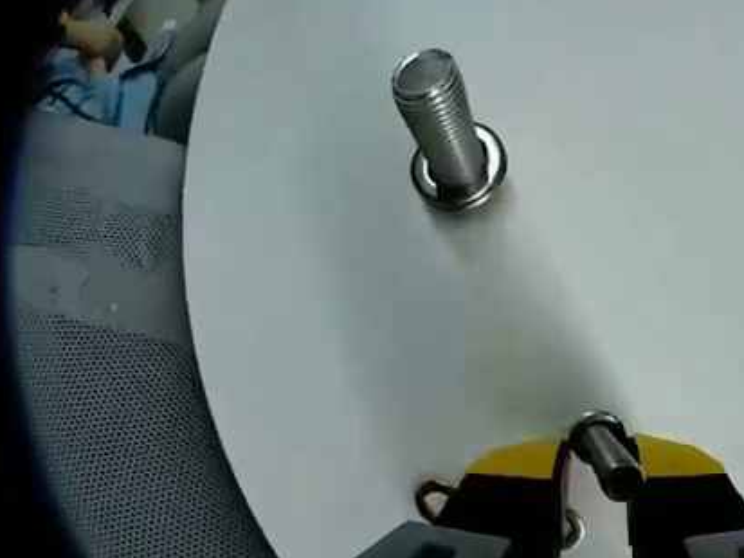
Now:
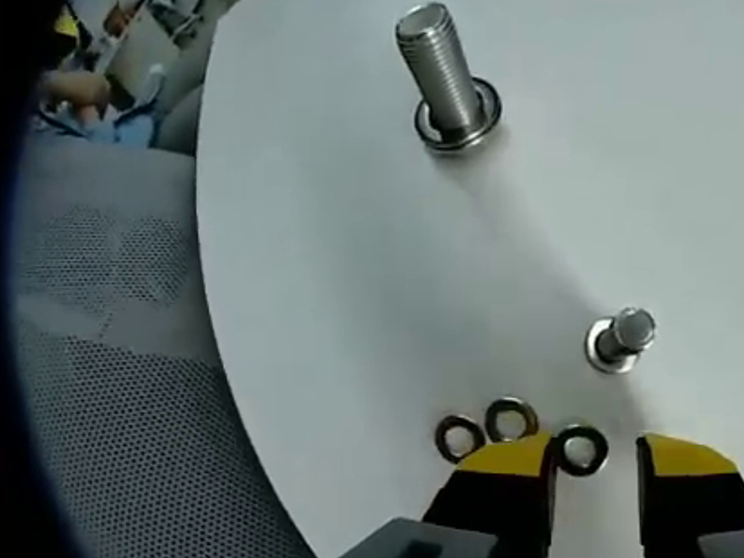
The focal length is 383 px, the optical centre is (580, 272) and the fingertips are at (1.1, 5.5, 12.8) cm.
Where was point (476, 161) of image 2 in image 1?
[477, 218]
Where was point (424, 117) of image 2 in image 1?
[421, 168]
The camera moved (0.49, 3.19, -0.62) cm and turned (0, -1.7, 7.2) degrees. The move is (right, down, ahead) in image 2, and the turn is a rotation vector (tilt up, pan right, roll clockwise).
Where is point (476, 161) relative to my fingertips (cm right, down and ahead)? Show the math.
Same point in image 1: (477, 218)
Lens distortion: too large to triangulate
Depth by eye ≈ 15.4 cm
Right of the camera ≈ -4.5 cm
Down from the camera ≈ -4.7 cm
From the fingertips = (right, down, depth) - fingertips = (-4.5, -4.7, 15.4) - (1.1, 5.5, 12.8) = (-5.6, -10.2, 2.6) cm
Would closing now pinch that exact spot? no
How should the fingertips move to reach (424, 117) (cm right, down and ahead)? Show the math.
Same point in image 1: (421, 168)
Lens distortion: too large to triangulate
Depth by eye ≈ 14.5 cm
Right of the camera ≈ -6.7 cm
Down from the camera ≈ -6.7 cm
From the fingertips = (right, down, depth) - fingertips = (-6.7, -6.7, 14.5) - (1.1, 5.5, 12.8) = (-7.8, -12.2, 1.7) cm
Would closing now pinch that exact spot? no
